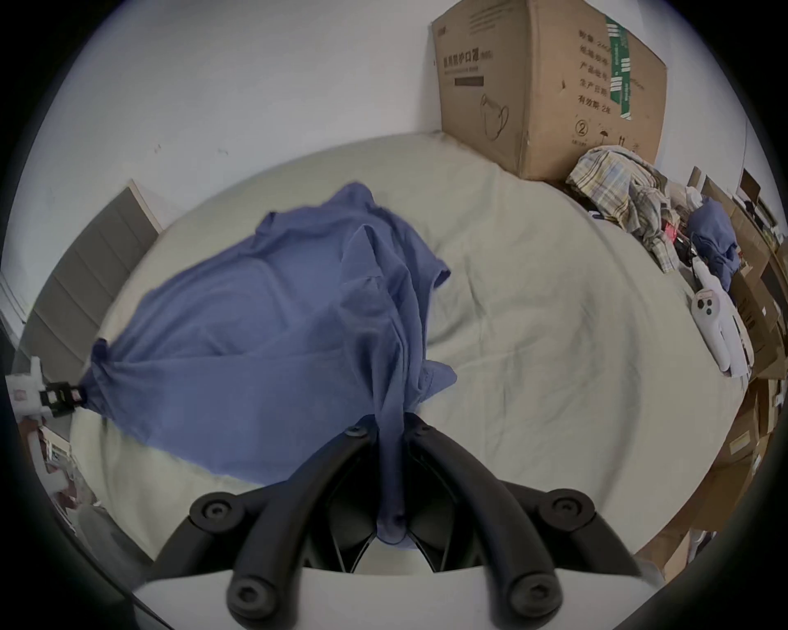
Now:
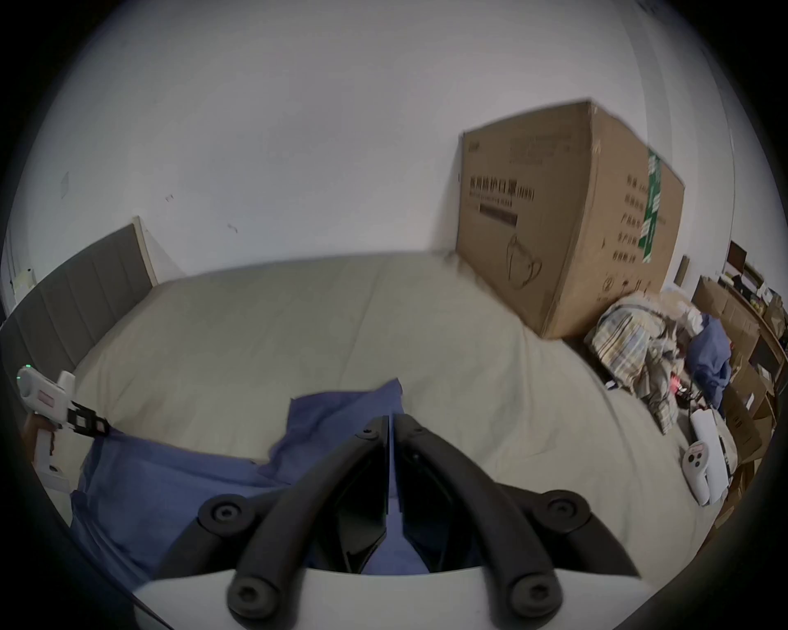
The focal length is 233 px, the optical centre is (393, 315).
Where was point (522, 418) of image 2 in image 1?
[493, 217]
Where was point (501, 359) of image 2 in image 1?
[474, 184]
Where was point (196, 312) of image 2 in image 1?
[201, 221]
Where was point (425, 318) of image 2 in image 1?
[403, 167]
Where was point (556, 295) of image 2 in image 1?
[524, 132]
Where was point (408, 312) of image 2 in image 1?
[388, 165]
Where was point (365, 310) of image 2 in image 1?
[348, 171]
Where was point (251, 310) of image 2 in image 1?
[249, 199]
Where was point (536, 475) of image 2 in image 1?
[509, 256]
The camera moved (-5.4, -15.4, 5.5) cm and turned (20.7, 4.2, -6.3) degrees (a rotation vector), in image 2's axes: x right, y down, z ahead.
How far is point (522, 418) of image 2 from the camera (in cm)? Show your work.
Match in image 1: (493, 217)
Lens distortion: too large to triangulate
Depth by eye: about 27.4 cm
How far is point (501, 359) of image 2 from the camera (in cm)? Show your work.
Match in image 1: (474, 184)
Lens distortion: too large to triangulate
Depth by eye: about 37.9 cm
